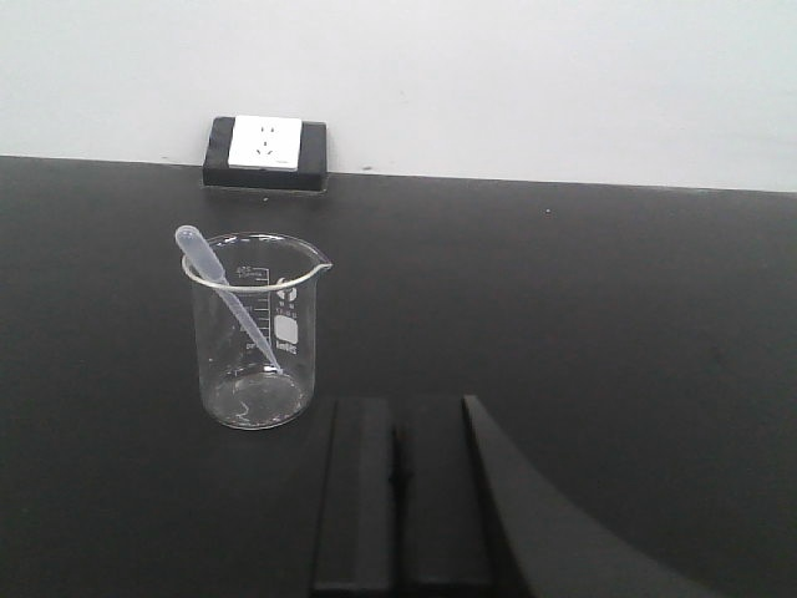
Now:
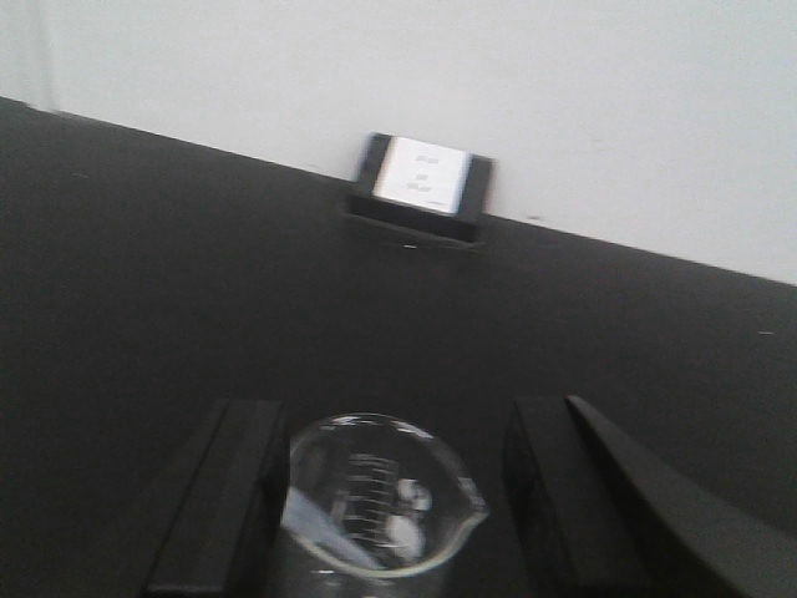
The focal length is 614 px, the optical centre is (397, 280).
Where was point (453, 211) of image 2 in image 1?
[298, 166]
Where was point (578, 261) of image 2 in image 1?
[406, 190]
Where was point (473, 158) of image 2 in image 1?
[309, 124]
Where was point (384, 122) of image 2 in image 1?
[226, 107]
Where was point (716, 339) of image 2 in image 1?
[513, 219]
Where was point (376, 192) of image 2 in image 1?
[228, 161]
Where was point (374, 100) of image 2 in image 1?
[209, 88]
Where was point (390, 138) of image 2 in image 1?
[233, 119]
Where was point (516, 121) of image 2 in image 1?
[333, 88]
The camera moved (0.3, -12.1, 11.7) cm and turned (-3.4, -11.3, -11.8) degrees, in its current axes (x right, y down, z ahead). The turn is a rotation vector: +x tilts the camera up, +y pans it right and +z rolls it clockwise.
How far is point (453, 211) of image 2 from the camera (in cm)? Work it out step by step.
Match in image 1: (298, 166)
Lens distortion: small
Without the rotation = (298, 166) rotated by (3.4, 11.3, 11.8) degrees = (448, 124)
Disparity in y = 124 - 211 = -87 px
Pixels from centre = 124 - 280 = -156 px
Depth = (focal length × move down - pixels from centre × move ahead) / disparity = (614 × (-12.1) - (-156) × 11.7) / (-87) = (-7429.4 - (-1825.2)) / (-87) = -5604.2 / (-87) = 64.4 cm
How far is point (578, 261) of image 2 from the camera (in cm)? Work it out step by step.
Match in image 1: (406, 190)
Lens distortion: small
Without the rotation = (406, 190) rotated by (3.4, 11.3, 11.8) degrees = (552, 166)
Disparity in y = 166 - 261 = -95 px
Pixels from centre = 166 - 280 = -114 px
Depth = (focal length × move down - pixels from centre × move ahead) / disparity = (614 × (-12.1) - (-114) × 11.7) / (-95) = (-7429.4 - (-1333.8)) / (-95) = -6095.6 / (-95) = 64.2 cm
